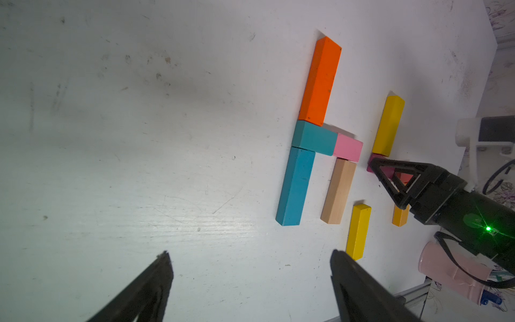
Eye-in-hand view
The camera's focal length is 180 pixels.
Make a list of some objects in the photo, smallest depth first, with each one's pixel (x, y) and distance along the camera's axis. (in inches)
orange wooden block: [325, 60], 8.0 in
blue wooden block: [307, 135], 8.3 in
blue wooden block: [300, 163], 8.4 in
pink wooden block: [346, 147], 9.8 in
beige wooden block: [338, 190], 10.1 in
yellow wooden block: [385, 138], 11.6 in
yellow wooden block: [359, 224], 11.9 in

